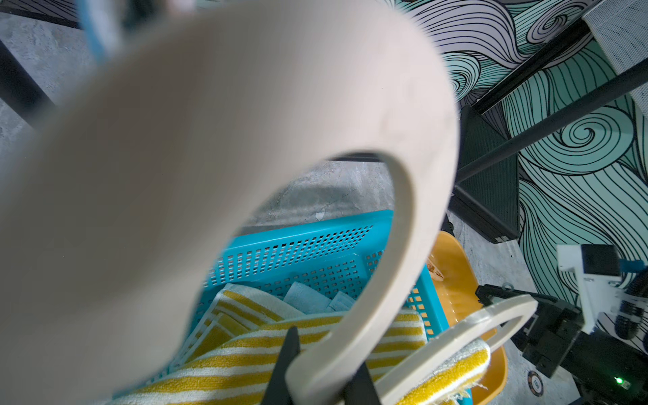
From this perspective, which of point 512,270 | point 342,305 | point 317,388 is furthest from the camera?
point 512,270

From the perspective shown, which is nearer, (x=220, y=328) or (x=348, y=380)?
(x=348, y=380)

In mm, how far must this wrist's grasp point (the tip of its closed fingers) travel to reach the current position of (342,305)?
256

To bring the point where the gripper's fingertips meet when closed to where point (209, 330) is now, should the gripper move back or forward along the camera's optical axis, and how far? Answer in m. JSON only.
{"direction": "forward", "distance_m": 0.196}

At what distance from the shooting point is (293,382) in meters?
0.07

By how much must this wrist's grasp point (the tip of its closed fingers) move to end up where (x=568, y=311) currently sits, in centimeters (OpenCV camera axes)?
(28.6, 6.2, 16.5)

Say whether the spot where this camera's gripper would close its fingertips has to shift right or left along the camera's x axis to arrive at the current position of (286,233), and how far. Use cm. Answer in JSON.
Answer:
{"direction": "left", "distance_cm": 4.0}

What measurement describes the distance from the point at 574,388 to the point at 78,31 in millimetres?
1157

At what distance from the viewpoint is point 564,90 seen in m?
0.57

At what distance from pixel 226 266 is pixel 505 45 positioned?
0.80m

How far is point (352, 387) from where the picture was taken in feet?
0.21

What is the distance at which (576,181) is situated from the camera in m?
0.55

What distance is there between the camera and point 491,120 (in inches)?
28.53

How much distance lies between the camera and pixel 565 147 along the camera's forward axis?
0.57 metres

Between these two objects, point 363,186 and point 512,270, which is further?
point 512,270

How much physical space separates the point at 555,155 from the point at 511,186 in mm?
150

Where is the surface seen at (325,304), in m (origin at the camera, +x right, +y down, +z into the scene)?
(0.009, 0.134, 0.331)

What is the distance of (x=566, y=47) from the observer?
55.8 cm

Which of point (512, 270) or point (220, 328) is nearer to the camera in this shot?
point (220, 328)

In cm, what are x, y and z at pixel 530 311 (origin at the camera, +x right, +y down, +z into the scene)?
(15.5, 7.2, 16.6)

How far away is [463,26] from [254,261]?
65.2 cm

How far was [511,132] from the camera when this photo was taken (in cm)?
67.3

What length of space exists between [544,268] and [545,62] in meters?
0.51

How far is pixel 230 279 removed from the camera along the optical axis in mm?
314

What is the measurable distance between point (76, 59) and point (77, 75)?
0.03m

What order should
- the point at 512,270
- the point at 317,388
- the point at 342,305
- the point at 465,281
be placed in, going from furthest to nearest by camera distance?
the point at 512,270, the point at 465,281, the point at 342,305, the point at 317,388

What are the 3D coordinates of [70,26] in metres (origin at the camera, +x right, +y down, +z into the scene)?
(-0.420, -0.285, 0.382)
